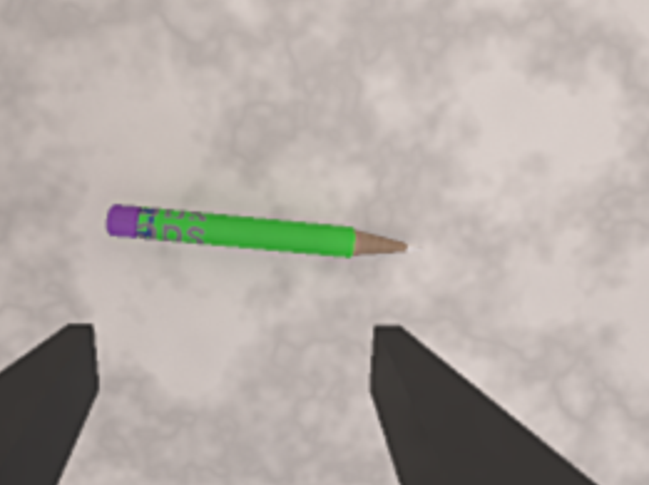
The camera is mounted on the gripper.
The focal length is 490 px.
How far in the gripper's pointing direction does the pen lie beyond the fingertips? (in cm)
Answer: 3.4 centimetres
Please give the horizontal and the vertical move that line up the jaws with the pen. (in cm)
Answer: Right by 0.3 centimetres, up by 1.7 centimetres
